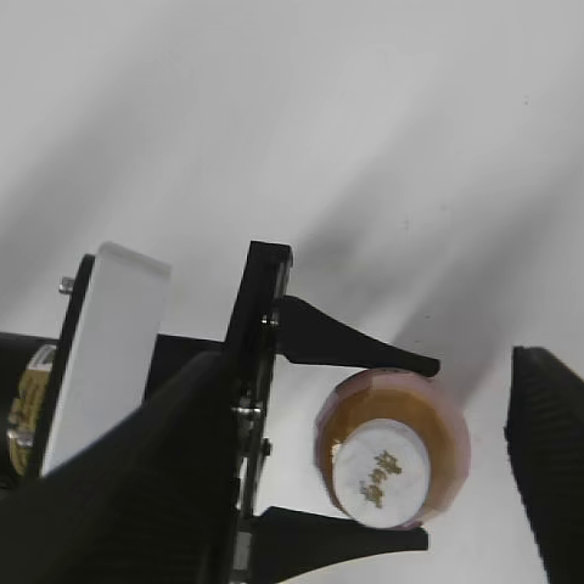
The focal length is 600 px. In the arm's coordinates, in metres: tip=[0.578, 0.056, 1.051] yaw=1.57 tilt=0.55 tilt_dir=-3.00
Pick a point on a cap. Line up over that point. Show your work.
Cap: at (381, 470)
Going straight down, the gripper lands at: (393, 366)
Gap right in the picture: about -0.002 m
Gap up in the picture: about -0.028 m
Picture right, in the arm's axes = (cos(yaw), sin(yaw)) = (cos(1.57), sin(1.57)) = (0.001, 1.000)
Picture up, in the arm's axes = (-sin(yaw), cos(yaw)) = (-1.000, 0.001)
Move = gap right * picture right + gap up * picture up = -0.002 * (0.001, 1.000) + (-0.028) * (-1.000, 0.001) = (0.028, -0.002) m
New position = tip + move = (0.578, 0.056) + (0.028, -0.002) = (0.606, 0.054) m
Distance to move = sqrt(0.028^2 + (-0.002)^2) = 0.028 m
Lined up before moving (within 0.02 m)? 0.028 >= 0.02, so no
